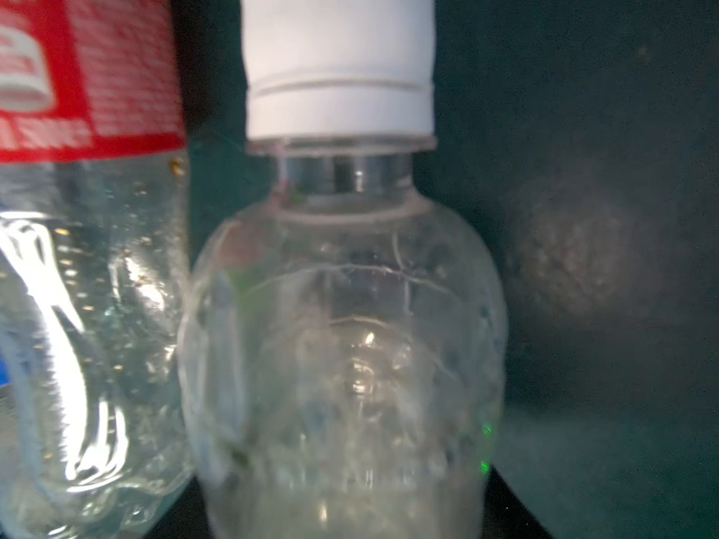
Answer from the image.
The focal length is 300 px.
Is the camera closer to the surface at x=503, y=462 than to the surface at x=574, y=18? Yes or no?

no

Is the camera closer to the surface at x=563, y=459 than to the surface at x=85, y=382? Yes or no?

no

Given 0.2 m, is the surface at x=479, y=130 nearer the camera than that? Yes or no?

yes

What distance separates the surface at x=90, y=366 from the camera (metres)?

It's roughly 0.081 m from the lens.

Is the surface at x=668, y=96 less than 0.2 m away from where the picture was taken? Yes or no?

yes

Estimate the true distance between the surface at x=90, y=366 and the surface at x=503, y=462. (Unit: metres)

Best guess: 0.135 m.

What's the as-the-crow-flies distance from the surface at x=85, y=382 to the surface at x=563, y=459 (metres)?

Around 0.148 m, point to point.

